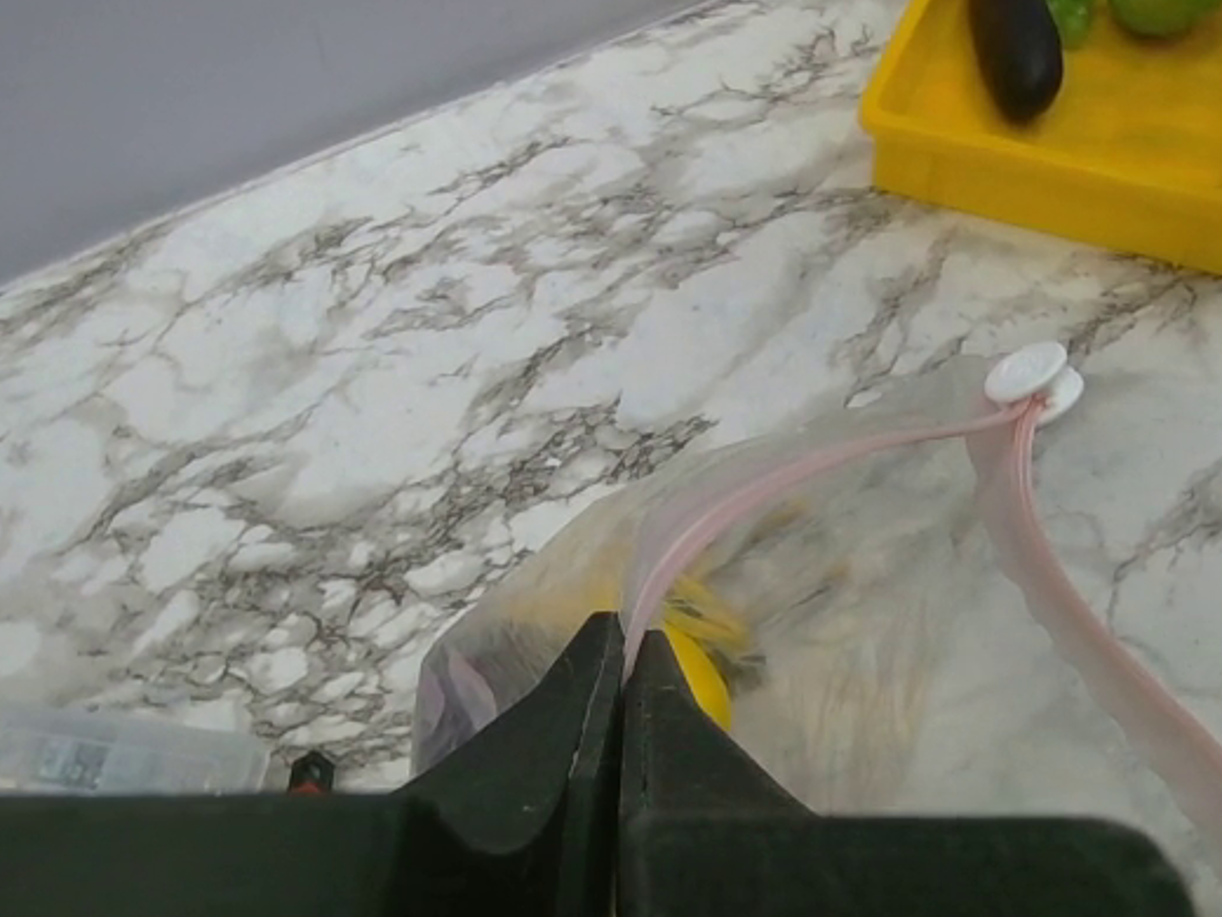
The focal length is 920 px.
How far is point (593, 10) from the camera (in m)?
0.657
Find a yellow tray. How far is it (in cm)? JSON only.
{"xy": [1180, 149], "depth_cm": 57.6}
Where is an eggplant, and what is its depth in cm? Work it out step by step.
Location: (1014, 29)
Edge pixels: (977, 46), (1055, 30)
Size in pixels = √((1055 - 977)² + (46 - 30)²) = 80 px
True size ≈ 4.7 cm
Distance = focal length × true size / size in pixels = 920 × 4.7 / 80 = 54.0 cm
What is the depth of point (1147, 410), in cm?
49.3
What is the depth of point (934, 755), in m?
0.416
